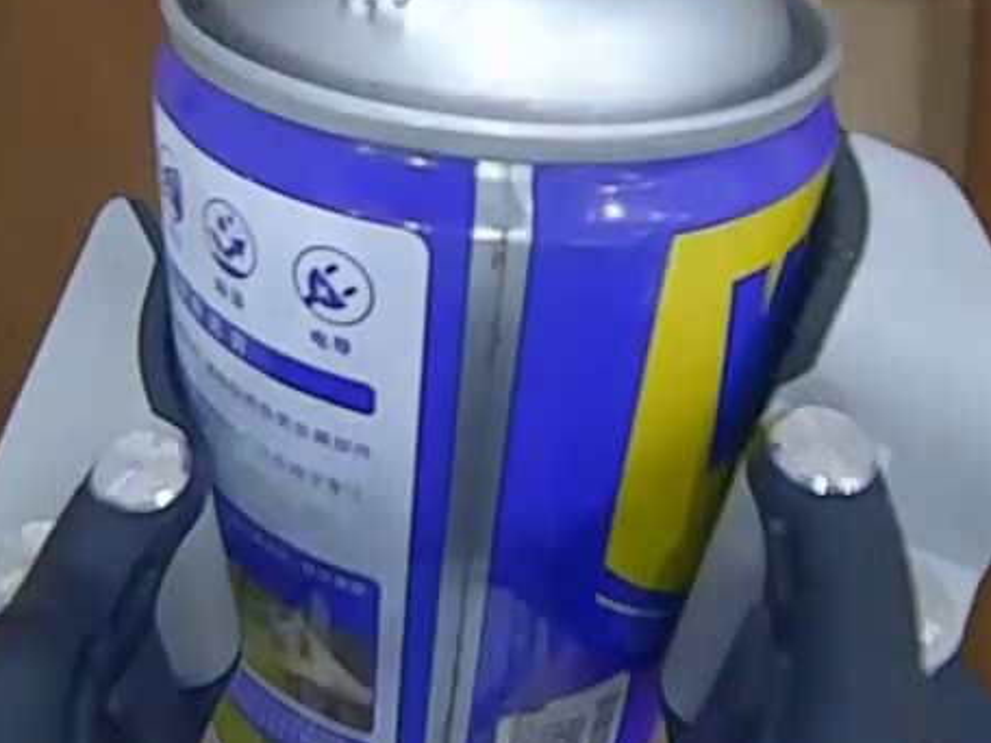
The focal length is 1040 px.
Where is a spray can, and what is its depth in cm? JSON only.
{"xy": [477, 411], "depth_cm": 8.5}
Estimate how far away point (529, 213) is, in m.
0.077
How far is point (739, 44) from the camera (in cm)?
8.6
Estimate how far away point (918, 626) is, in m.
0.073
